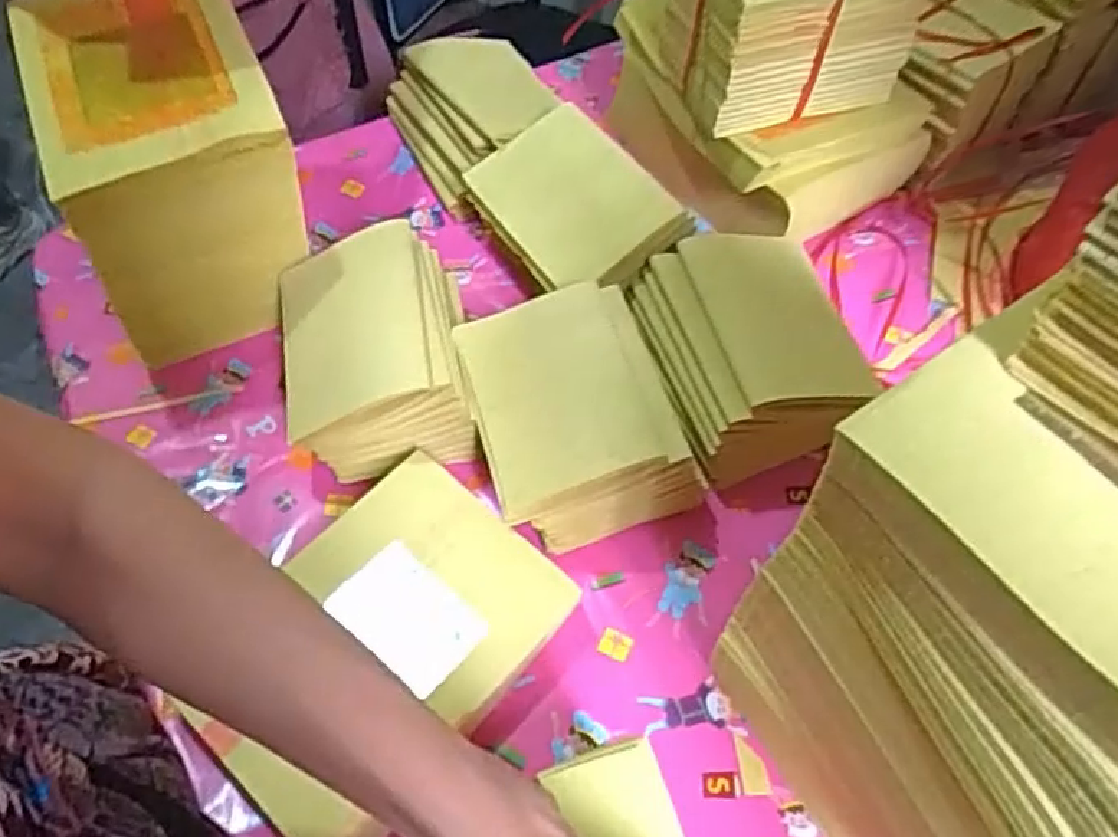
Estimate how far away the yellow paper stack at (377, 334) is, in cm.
67.6
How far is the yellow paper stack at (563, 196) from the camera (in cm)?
74.5
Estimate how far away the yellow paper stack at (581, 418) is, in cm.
66.6
